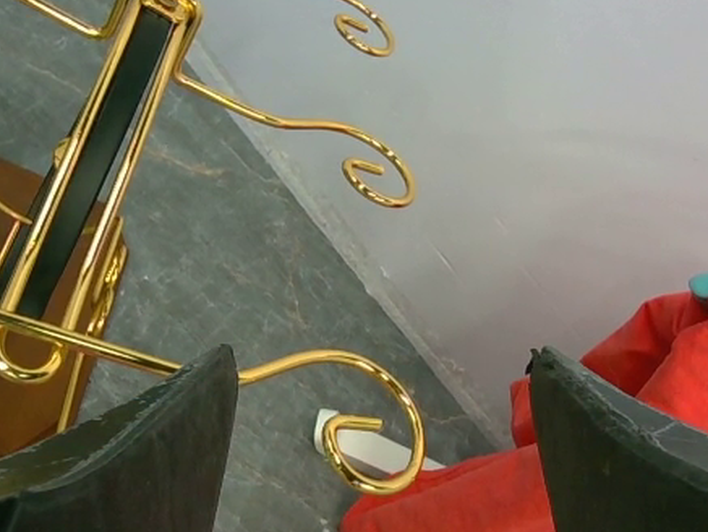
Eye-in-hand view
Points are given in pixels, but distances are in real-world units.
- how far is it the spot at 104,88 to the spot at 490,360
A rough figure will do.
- They're about 48 cm apart.
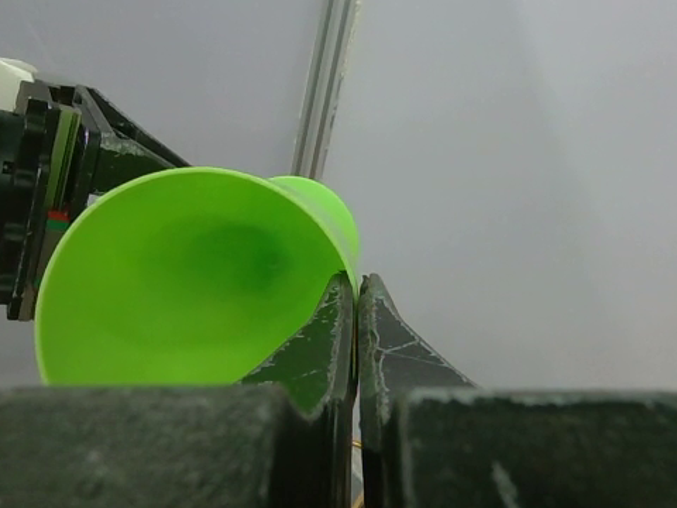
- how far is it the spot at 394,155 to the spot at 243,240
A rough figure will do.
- They're about 49 cm apart.
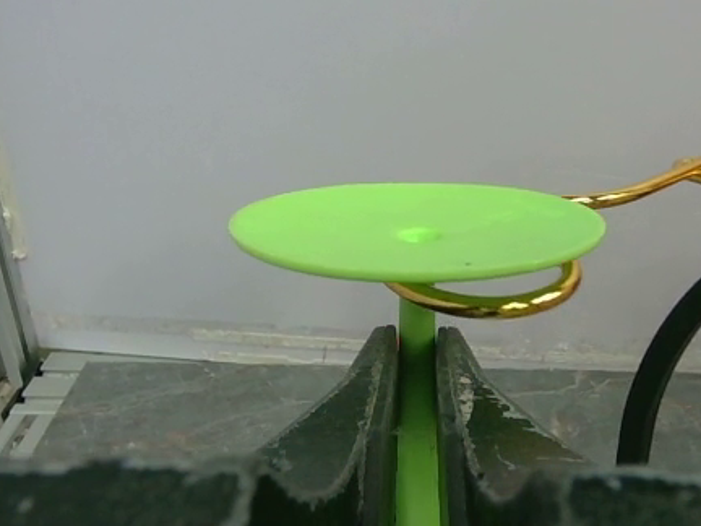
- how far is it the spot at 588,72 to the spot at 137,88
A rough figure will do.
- They're about 29 cm apart.
